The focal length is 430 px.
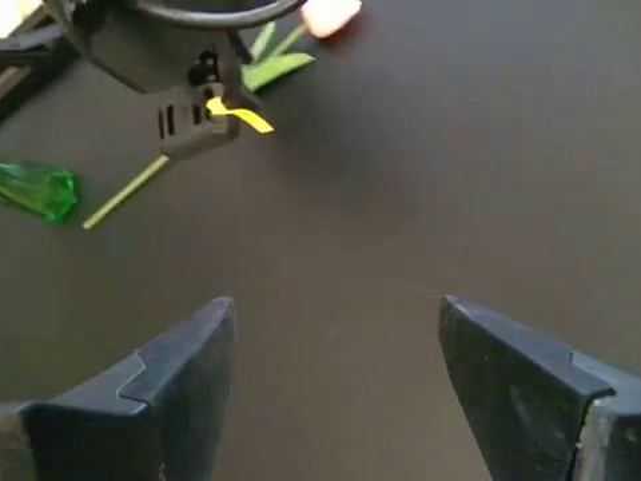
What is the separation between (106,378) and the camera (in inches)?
2.47

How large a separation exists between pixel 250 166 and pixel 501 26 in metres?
0.23

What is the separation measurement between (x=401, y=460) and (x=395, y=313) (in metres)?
0.10

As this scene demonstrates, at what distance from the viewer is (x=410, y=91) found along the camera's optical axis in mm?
338

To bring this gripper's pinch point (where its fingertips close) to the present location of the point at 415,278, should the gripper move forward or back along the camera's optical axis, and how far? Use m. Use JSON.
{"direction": "forward", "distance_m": 0.208}

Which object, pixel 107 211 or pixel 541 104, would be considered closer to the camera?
pixel 541 104

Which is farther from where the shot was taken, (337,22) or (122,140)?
(122,140)

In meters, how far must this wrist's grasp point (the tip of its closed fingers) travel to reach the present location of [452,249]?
0.22

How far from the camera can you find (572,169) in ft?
0.95

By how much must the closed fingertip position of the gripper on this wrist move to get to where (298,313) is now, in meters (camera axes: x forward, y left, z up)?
(0.237, 0.025, -0.040)

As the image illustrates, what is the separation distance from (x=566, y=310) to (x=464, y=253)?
73 millimetres

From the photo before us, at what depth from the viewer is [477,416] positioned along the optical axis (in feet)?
0.29

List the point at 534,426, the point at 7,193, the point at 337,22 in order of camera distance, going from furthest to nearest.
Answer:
the point at 7,193, the point at 337,22, the point at 534,426

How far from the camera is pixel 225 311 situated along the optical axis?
0.10 m

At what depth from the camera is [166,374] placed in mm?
64

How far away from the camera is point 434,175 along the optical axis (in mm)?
323

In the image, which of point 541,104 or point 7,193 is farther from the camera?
point 7,193

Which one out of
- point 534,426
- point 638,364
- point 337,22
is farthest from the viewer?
point 337,22

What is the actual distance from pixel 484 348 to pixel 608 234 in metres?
0.25

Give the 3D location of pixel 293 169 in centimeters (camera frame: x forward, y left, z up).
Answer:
(36.6, 2.3, 6.0)

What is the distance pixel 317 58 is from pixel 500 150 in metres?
0.17

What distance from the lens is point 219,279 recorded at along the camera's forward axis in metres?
0.38

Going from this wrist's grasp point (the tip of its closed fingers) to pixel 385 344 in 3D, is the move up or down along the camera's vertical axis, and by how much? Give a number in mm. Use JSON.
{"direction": "down", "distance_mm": 57}

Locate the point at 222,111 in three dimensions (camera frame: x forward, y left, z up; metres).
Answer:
(0.259, 0.059, 0.078)

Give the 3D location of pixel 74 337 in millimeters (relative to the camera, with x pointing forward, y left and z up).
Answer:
(429, 251, -99)

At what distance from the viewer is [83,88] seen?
47.4cm

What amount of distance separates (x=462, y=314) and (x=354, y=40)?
325mm
